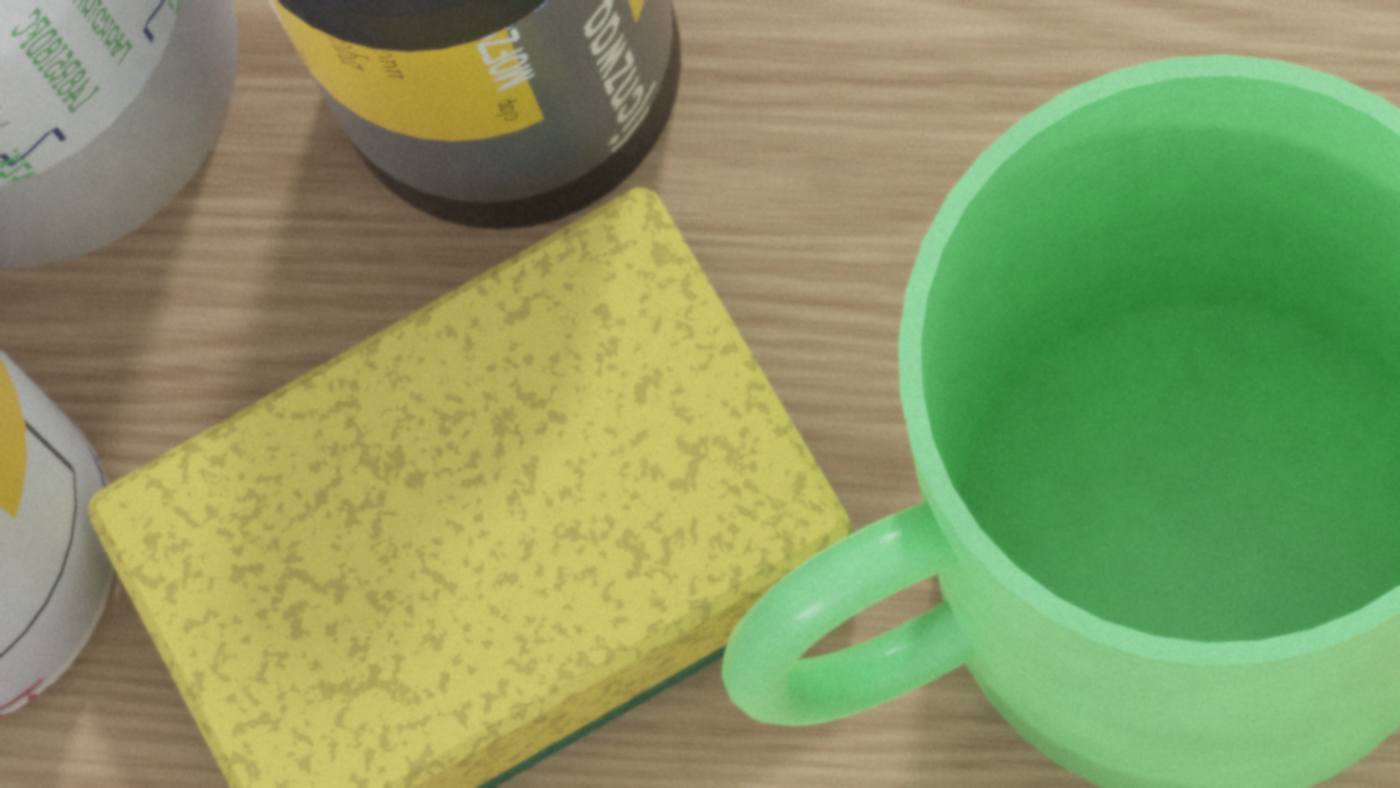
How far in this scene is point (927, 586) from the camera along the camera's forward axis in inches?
24.78

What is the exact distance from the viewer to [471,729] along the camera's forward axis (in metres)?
0.60

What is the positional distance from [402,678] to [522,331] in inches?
2.33

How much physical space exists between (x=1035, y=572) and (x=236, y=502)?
0.13 m

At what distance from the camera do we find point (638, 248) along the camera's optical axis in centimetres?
61.8

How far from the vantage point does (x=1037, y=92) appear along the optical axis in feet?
2.13

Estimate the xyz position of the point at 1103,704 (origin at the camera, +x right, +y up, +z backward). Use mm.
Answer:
(58, -45, -551)

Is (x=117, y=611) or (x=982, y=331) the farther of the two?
(x=117, y=611)

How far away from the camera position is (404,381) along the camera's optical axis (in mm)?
616

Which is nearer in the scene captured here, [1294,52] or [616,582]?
[616,582]

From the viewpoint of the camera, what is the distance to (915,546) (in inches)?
20.96

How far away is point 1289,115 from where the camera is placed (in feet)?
1.77

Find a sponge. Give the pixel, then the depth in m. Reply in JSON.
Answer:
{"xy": [475, 523], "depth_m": 0.608}

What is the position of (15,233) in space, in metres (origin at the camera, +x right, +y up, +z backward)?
(-0.115, 0.027, -0.645)

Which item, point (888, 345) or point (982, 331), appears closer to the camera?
point (982, 331)

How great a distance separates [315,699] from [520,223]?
0.314 ft

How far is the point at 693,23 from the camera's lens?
2.168 feet

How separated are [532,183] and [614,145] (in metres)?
0.02
